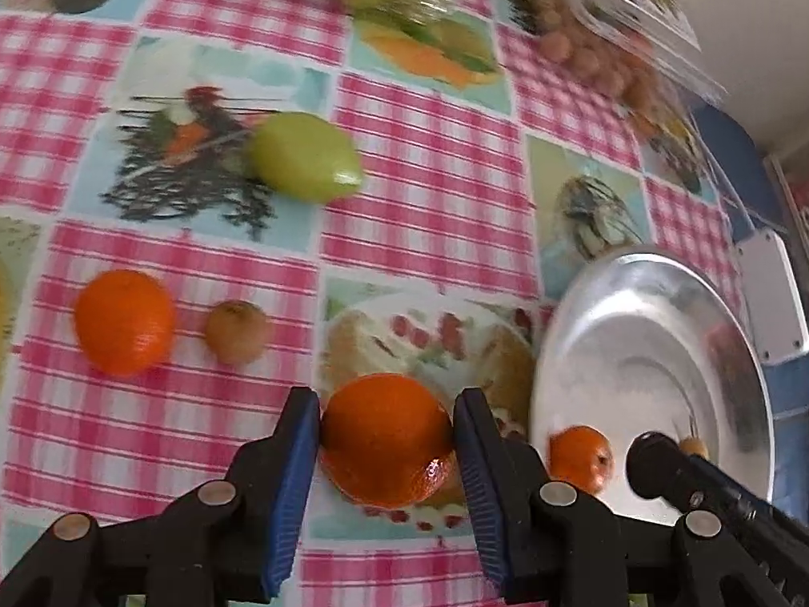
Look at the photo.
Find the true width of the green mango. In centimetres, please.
Roughly 3.9 centimetres.
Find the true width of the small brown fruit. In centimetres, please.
Roughly 2.6 centimetres.
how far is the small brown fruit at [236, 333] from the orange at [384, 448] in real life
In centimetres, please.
About 8.6 centimetres, straight-line.
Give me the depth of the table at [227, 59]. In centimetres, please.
Roughly 24.9 centimetres from the viewpoint.
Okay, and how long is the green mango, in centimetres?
It's about 5.5 centimetres long.
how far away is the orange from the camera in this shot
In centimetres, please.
The depth is 11.3 centimetres.
